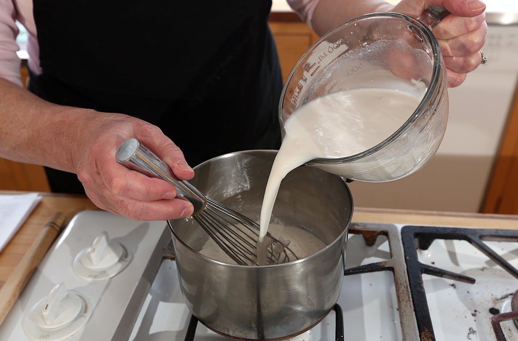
Depth to the glass measuring cup, please. Use centimeters. Digits only.
=> 70.8
Please compare the spot at pixel 229,286 and the metal whisk at 209,211 and say which is nearer to the camera.
=> spot at pixel 229,286
The white stove knob at 101,259 — depth (centimeters)? Digits only.
=> 75.8
Of the whisk handle at 157,169 and the spot at pixel 23,13, which is a longer way from the camera?
=> spot at pixel 23,13
Does the spot at pixel 10,256 lie beyond 200 cm of the camera?
=> No.
